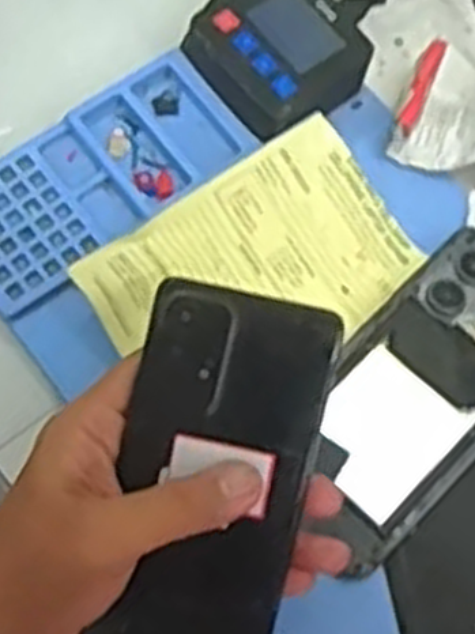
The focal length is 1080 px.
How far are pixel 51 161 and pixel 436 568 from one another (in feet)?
0.843

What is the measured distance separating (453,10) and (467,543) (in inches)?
11.21

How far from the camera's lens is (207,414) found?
41.5 cm

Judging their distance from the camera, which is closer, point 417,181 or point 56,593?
point 56,593

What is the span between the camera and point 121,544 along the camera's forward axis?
1.276 ft

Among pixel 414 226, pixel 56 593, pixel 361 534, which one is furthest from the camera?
pixel 414 226

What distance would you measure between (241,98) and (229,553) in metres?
0.221

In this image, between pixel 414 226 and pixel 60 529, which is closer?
pixel 60 529

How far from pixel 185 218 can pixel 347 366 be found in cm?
10.1

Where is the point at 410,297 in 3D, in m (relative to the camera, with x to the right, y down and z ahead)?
(0.078, -0.009, 0.505)

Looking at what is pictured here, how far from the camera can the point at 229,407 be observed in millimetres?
414

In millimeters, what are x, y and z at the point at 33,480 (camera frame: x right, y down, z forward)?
(-79, 64, 410)

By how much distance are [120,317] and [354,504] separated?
5.12 inches

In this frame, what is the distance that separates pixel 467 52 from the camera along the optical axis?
586 mm

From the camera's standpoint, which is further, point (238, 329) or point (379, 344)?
point (379, 344)

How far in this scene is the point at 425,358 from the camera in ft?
1.622

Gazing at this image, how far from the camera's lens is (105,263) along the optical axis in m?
0.481

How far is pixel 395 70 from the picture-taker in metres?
0.582

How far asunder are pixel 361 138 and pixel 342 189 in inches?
1.59

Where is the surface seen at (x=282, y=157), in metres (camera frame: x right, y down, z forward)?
(0.021, -0.075, 0.520)

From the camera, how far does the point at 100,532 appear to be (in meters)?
0.389

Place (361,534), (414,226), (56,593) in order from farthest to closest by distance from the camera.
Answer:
(414,226) > (361,534) > (56,593)

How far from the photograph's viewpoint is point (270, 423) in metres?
0.413
